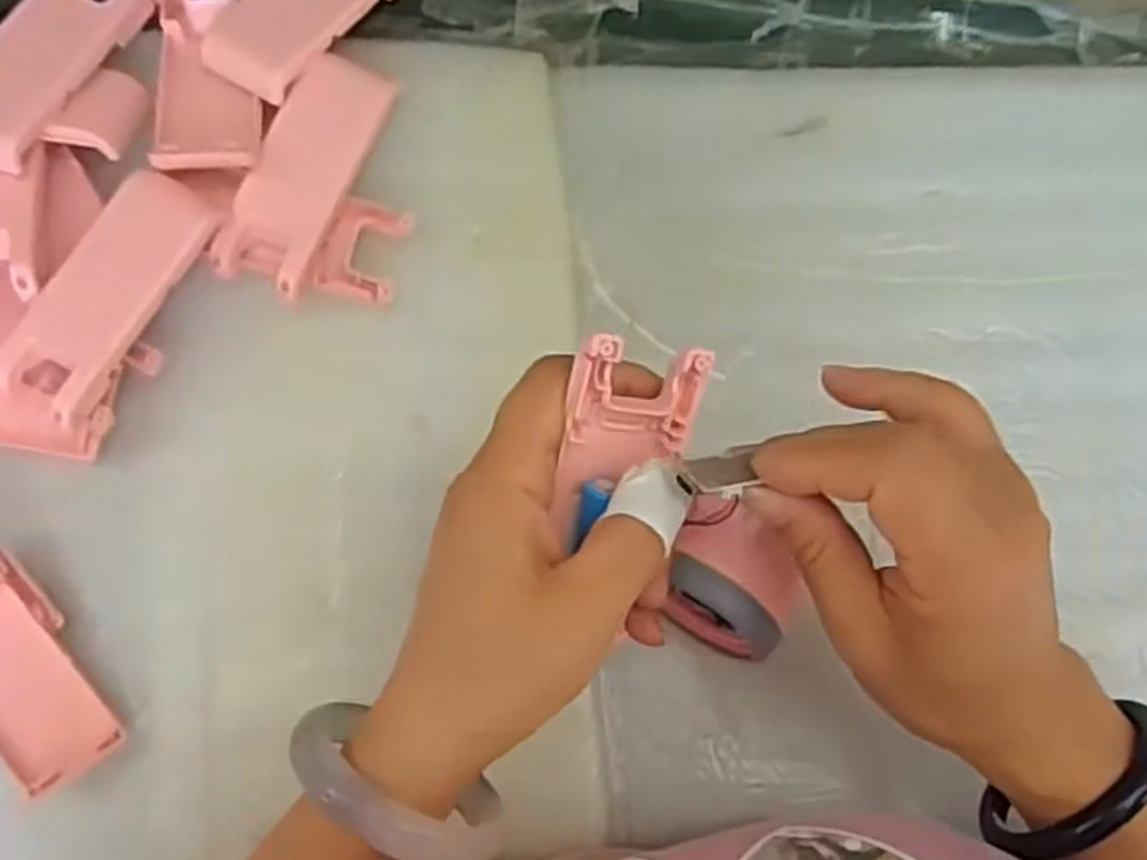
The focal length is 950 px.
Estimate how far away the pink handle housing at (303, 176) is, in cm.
38.3
